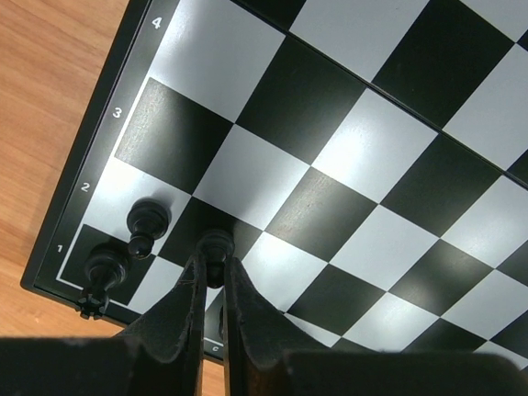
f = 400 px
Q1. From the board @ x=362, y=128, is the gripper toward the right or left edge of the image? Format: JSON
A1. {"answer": "left"}

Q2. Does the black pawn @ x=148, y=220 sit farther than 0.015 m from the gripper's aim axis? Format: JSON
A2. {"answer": true}

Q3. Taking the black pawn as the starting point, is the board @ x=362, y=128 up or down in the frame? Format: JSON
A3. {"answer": "up"}

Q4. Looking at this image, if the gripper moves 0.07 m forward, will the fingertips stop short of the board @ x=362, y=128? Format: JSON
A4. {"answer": false}

